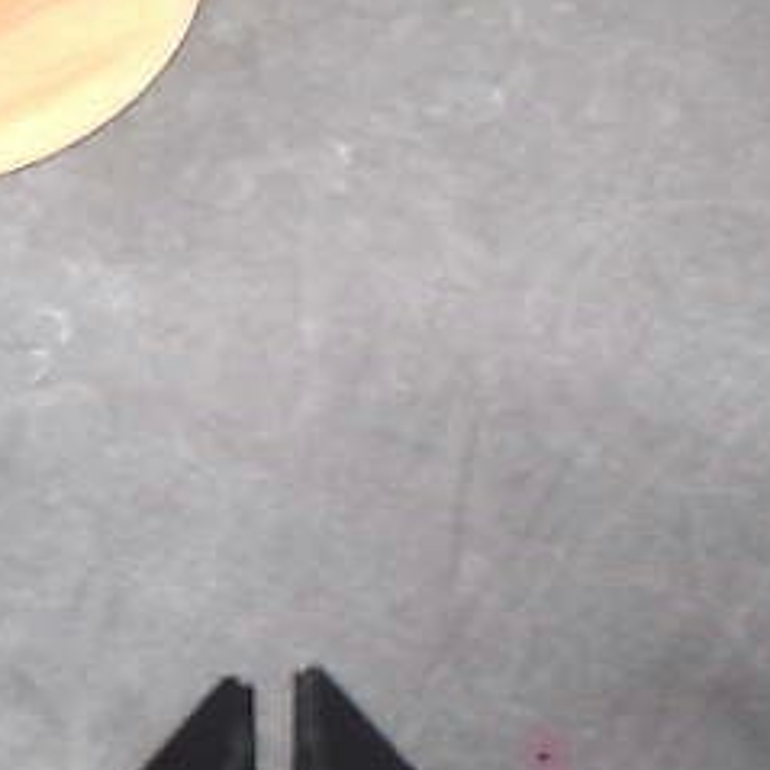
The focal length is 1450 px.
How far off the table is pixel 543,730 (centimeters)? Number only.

0.0

